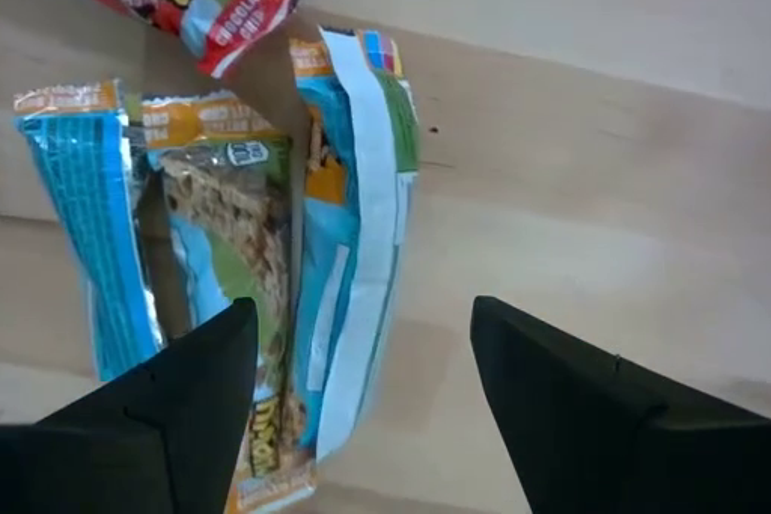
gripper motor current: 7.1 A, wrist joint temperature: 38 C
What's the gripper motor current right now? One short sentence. The gripper motor current is 7.1 A.
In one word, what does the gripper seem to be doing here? Grasping
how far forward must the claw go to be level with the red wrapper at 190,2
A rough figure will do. 3 cm
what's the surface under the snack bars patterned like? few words pale wood grain
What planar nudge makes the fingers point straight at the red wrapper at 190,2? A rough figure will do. 4 cm to the left and 7 cm up
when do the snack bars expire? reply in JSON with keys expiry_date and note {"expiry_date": null, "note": "can't tell from the photo"}
